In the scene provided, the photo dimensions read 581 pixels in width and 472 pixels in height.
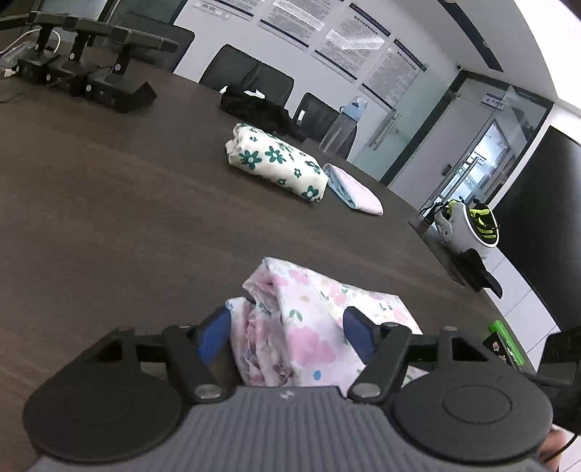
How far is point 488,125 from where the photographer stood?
2395 mm

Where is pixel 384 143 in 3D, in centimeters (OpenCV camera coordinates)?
(124.3, -133.8, 320.4)

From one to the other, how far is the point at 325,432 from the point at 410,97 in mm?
3735

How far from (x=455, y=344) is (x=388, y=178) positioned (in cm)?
383.7

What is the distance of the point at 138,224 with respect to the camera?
19.4 cm

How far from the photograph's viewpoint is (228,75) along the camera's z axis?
3.827ft

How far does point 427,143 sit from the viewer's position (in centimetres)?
316.7

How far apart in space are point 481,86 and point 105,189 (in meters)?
3.97

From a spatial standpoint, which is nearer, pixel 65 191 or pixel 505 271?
pixel 65 191

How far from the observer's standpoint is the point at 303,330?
0.438 feet

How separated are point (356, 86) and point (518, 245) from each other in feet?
7.91

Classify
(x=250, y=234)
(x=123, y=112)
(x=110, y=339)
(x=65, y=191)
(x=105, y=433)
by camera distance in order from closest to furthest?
(x=105, y=433) < (x=110, y=339) < (x=65, y=191) < (x=250, y=234) < (x=123, y=112)

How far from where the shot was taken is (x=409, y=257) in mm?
564

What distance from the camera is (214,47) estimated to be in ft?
7.09

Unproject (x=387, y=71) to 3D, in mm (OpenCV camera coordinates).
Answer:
(1175, -2084, 2597)

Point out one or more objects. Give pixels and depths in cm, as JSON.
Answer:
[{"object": "table", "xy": [109, 225], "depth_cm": 17.3}]

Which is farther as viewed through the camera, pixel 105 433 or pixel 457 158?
pixel 457 158

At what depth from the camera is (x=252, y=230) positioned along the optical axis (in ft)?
0.93
